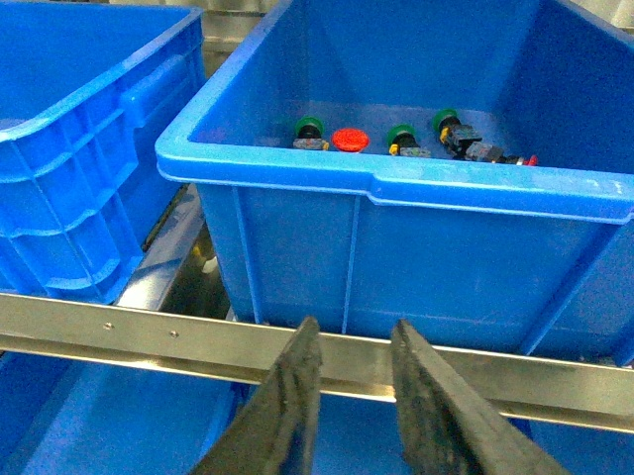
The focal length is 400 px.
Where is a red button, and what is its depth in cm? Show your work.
Position in the image: (347, 139)
Opposite edges: (332, 140), (369, 140)
Size in the image = 369 - 332 = 37 px
Actual size ≈ 4.7 cm
Distance from the camera = focal length · actual size / size in the image = 400 · 4.7 / 37 = 50.8 cm
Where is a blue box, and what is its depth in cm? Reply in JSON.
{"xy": [500, 257], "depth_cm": 22.5}
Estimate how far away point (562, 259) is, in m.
0.221
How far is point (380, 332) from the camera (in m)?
0.294
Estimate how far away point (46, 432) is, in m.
0.723
